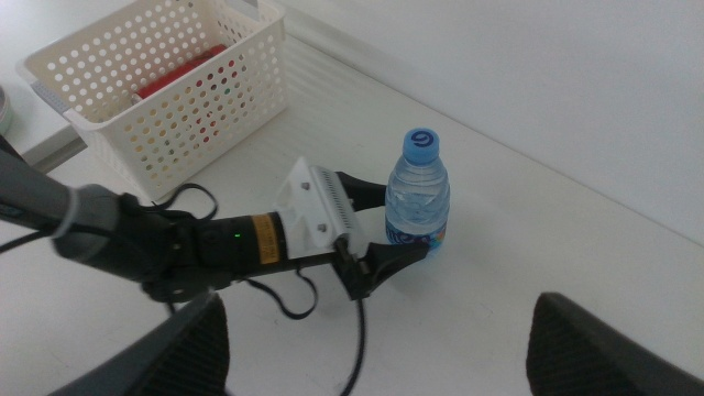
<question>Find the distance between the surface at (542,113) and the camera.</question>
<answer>23 inches, roughly.</answer>
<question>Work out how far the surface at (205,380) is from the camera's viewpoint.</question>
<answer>Somewhere near 4 inches.</answer>
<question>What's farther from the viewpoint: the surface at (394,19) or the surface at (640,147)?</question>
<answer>The farther one is the surface at (394,19).</answer>
